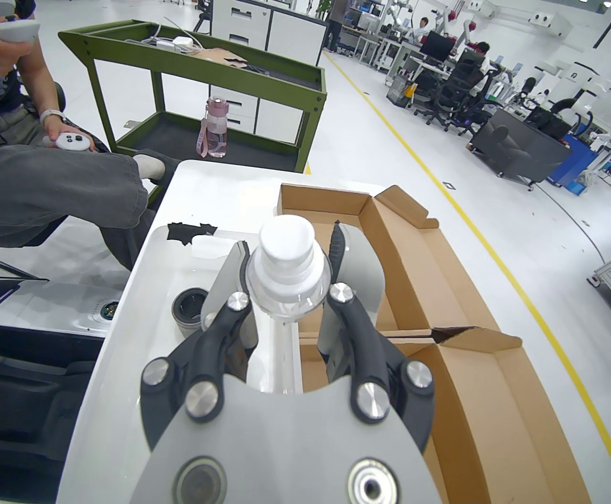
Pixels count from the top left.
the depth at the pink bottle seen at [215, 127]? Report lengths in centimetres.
86.0
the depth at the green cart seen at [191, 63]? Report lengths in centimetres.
55.8
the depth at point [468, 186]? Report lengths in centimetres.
242.5
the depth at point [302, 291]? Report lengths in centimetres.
9.4
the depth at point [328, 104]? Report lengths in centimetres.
301.3
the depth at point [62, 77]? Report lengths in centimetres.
196.5
